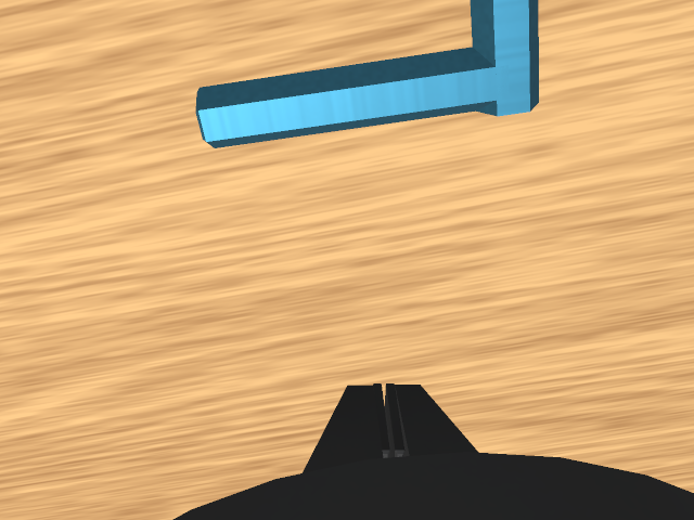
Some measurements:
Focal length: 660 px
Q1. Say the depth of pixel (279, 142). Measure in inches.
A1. 3.9

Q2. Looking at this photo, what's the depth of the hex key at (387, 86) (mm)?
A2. 87

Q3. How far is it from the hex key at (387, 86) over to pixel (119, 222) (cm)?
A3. 4.8

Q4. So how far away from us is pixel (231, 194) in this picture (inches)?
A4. 4.0

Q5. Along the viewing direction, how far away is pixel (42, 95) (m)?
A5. 0.094

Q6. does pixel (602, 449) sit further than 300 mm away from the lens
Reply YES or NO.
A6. NO

